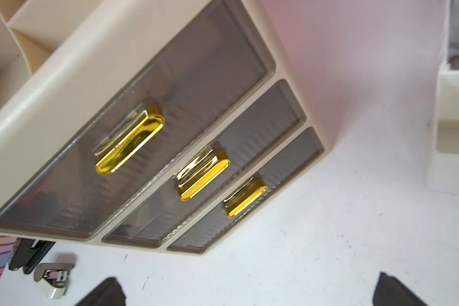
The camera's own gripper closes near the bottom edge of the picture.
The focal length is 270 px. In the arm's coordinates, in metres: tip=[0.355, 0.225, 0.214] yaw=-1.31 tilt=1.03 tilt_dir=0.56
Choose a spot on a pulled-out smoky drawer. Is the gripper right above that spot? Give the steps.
Pulled-out smoky drawer: pixel (274, 115)
Going straight down, the gripper lands at: (348, 294)
Gap right in the picture ≈ -0.019 m
Gap up in the picture ≈ 0.120 m
Picture right, in the arm's axes = (cos(yaw), sin(yaw)) = (cos(-1.31), sin(-1.31)) = (0.258, -0.966)
Picture up, in the arm's axes = (-sin(yaw), cos(yaw)) = (0.966, 0.258)
Move = gap right × picture right + gap up × picture up = -0.019 × (0.258, -0.966) + 0.120 × (0.966, 0.258) = (0.111, 0.049) m
Target = tip + move = (0.355, 0.225) + (0.111, 0.049) = (0.466, 0.274) m
Length of the move = √(0.111² + 0.049²) = 0.121 m
Lined up (within 0.02 m)? 0.121 ≥ 0.02, so no
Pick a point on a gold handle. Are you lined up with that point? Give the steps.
Gold handle: pixel (146, 120)
Going straight down, the gripper lands at: (348, 294)
Gap right in the picture ≈ -0.074 m
Gap up in the picture ≈ 0.087 m
Picture right, in the arm's axes = (cos(yaw), sin(yaw)) = (cos(-1.31), sin(-1.31)) = (0.258, -0.966)
Picture up, in the arm's axes = (-sin(yaw), cos(yaw)) = (0.966, 0.258)
Move = gap right × picture right + gap up × picture up = -0.074 × (0.258, -0.966) + 0.087 × (0.966, 0.258) = (0.065, 0.094) m
Target = tip + move = (0.355, 0.225) + (0.065, 0.094) = (0.420, 0.319) m
Length of the move = √(0.065² + 0.094²) = 0.114 m
Lined up (within 0.02 m)? 0.114 ≥ 0.02, so no
